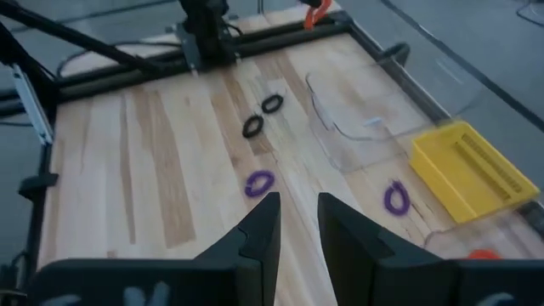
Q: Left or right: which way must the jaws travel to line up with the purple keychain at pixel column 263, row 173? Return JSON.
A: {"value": "left"}
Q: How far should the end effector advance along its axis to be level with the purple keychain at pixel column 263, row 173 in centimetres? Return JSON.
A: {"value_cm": 34.5}
